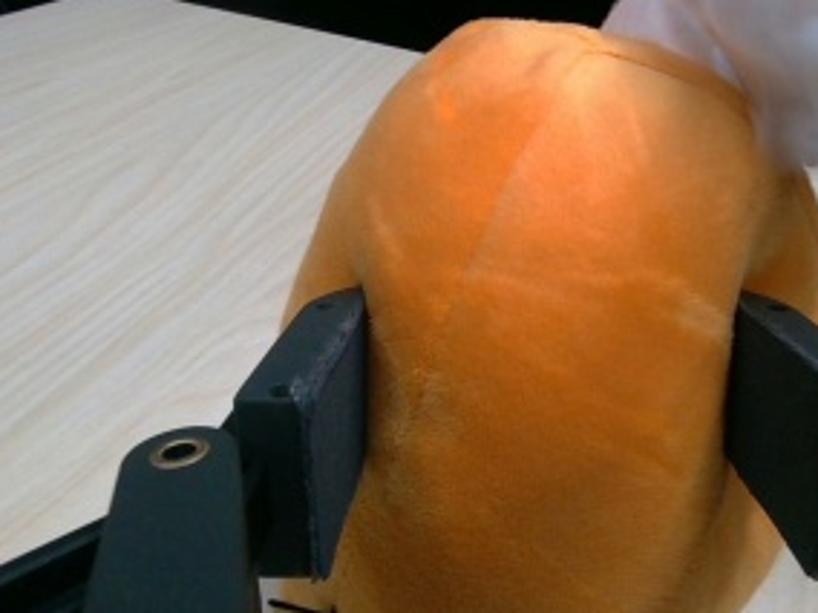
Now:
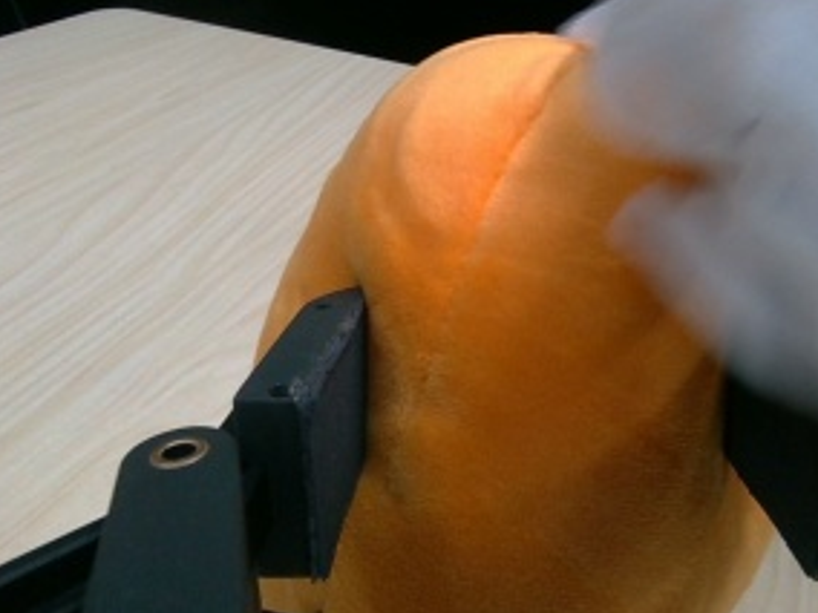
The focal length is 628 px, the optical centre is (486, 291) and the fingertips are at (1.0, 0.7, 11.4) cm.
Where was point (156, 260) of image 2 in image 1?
[177, 236]
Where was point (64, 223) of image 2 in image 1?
[82, 200]
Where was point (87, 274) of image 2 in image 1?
[108, 250]
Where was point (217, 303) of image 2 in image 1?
[240, 278]
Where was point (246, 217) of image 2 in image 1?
[263, 195]
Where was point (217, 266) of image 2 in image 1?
[237, 242]
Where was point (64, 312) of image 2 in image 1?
[87, 287]
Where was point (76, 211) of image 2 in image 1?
[93, 188]
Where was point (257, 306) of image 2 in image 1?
[279, 283]
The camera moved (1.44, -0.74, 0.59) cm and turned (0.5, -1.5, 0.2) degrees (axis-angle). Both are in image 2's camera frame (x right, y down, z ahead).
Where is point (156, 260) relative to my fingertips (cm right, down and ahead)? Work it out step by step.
Same point in image 1: (177, 236)
Lens distortion: small
Corrected for the turn = (177, 236) rotated by (-0.5, 1.5, -0.2) degrees = (197, 243)
Parallax in x = 197 - 156 = 41 px
Pixels from centre = 197 - 486 = -289 px
Depth = (focal length * move right - pixels from centre * move ahead) / parallax = (628 * 1.44 - (-289) * 0.59) / 41 = (904.32 - (-170.51)) / 41 = 1074.83 / 41 = 26.2 cm
Right of the camera = (x - centre x) * depth / focal length = (156 - 486) * 26.2 / 628 = -13.8 cm
Down from the camera = (y - centre y) * depth / focal length = (260 - 291) * 26.2 / 628 = -1.3 cm
From the fingertips = (right, down, depth) - fingertips = (-13.8, -1.3, 26.2) - (1.0, 0.7, 11.4) = (-14.8, -2.0, 14.8) cm
Between the fingers? no
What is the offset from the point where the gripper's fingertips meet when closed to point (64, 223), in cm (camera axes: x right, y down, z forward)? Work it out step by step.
Same point in image 1: (82, 200)
Lens distortion: small
Corrected for the turn = (82, 200) rotated by (-0.5, 1.5, -0.2) degrees = (105, 208)
Parallax in x = 105 - 64 = 41 px
Pixels from centre = 105 - 486 = -381 px
Depth = (focal length * move right - pixels from centre * move ahead) / parallax = (628 * 1.44 - (-381) * 0.59) / 41 = (904.32 - (-224.79)) / 41 = 1129.11 / 41 = 27.5 cm
Right of the camera ≈ -18.6 cm
Down from the camera ≈ -3.0 cm
From the fingertips = (right, down, depth) - fingertips = (-18.6, -3.0, 27.5) - (1.0, 0.7, 11.4) = (-19.6, -3.7, 16.1) cm
Between the fingers? no
